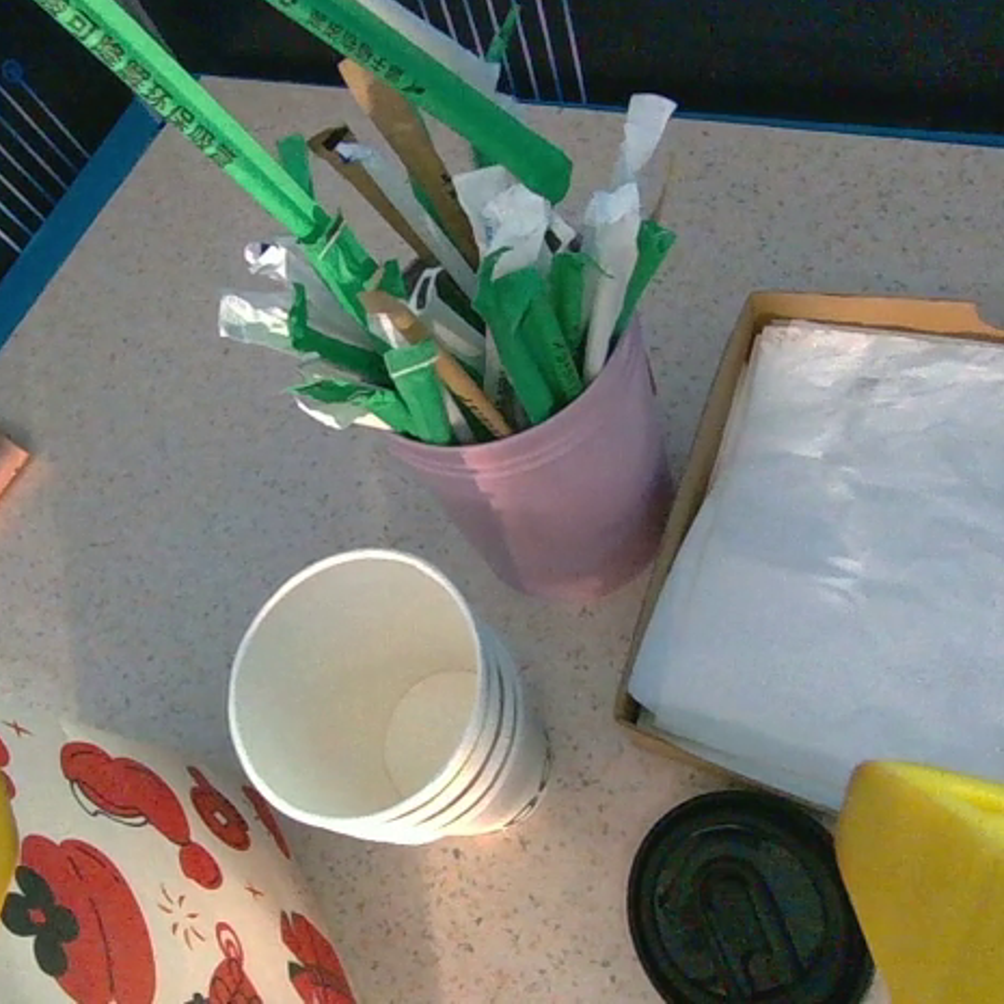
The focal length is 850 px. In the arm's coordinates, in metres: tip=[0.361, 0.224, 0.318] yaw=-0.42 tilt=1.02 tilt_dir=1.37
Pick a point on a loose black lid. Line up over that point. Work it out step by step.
Loose black lid: pixel (741, 894)
Going straight down, the gripper lands at: (669, 923)
Error right in the picture ≈ 0.028 m
Error up in the picture ≈ 0.008 m
Picture right, in the arm's axes = (cos(yaw), sin(yaw)) = (cos(-0.42), sin(-0.42)) = (0.913, -0.408)
Picture up, in the arm's axes = (-sin(yaw), cos(yaw)) = (0.408, 0.913)
Move = error right · picture right + error up · picture up = 0.028 · (0.913, -0.408) + 0.008 · (0.408, 0.913) = (0.029, -0.004) m
Goal = tip + move = (0.361, 0.224) + (0.029, -0.004) = (0.390, 0.220) m
Length of the move = √(0.029² + (-0.004)²) = 0.029 m
Lined up before the move (within 0.02 m)? 0.029 ≥ 0.02, so no
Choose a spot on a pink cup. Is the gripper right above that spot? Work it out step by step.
Pink cup: pixel (547, 473)
Going straight down, the gripper lands at: (669, 923)
Error right in the picture ≈ -0.012 m
Error up in the picture ≈ 0.142 m
Picture right, in the arm's axes = (cos(yaw), sin(yaw)) = (cos(-0.42), sin(-0.42)) = (0.913, -0.408)
Picture up, in the arm's axes = (-sin(yaw), cos(yaw)) = (0.408, 0.913)
Move = error right · picture right + error up · picture up = -0.012 · (0.913, -0.408) + 0.142 · (0.408, 0.913) = (0.047, 0.135) m
Goal = tip + move = (0.361, 0.224) + (0.047, 0.135) = (0.408, 0.359) m
Length of the move = √(0.047² + 0.135²) = 0.143 m
Lined up (within 0.02 m)? 0.143 ≥ 0.02, so no
